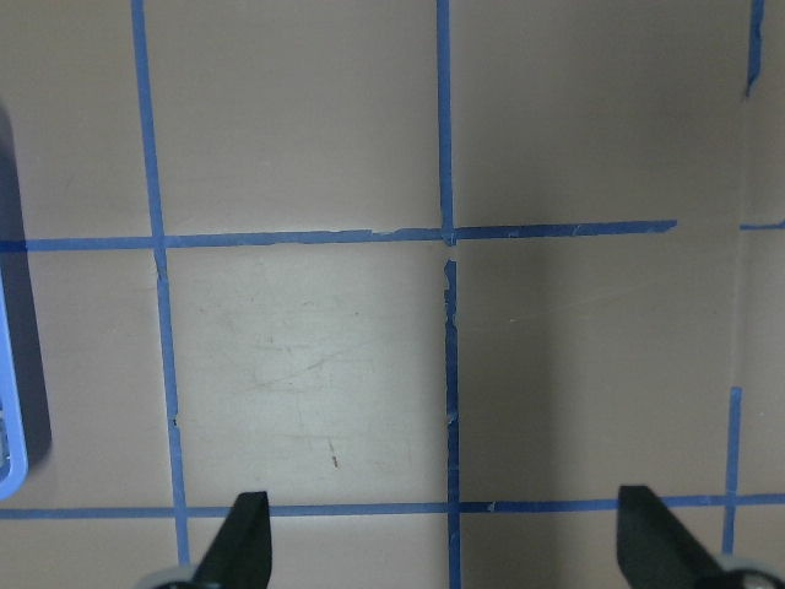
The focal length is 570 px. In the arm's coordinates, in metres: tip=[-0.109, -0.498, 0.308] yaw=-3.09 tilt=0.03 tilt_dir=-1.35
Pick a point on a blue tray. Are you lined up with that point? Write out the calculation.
Blue tray: pixel (12, 432)
Going straight down, the gripper lands at: (415, 334)
Gap right in the image ≈ -0.332 m
Gap up in the image ≈ -0.072 m
Image right, in the arm's axes = (cos(yaw), sin(yaw)) = (cos(-3.09), sin(-3.09)) = (-0.999, -0.052)
Image up, in the arm's axes = (-sin(yaw), cos(yaw)) = (0.052, -0.999)
Move = gap right * image right + gap up * image up = -0.332 * (-0.999, -0.052) + (-0.072) * (0.052, -0.999) = (0.328, 0.089) m
Target = tip + move = (-0.109, -0.498) + (0.328, 0.089) = (0.219, -0.409) m
Distance to move = sqrt(0.328^2 + 0.089^2) = 0.340 m
Lined up (within 0.02 m)? 0.340 >= 0.02, so no
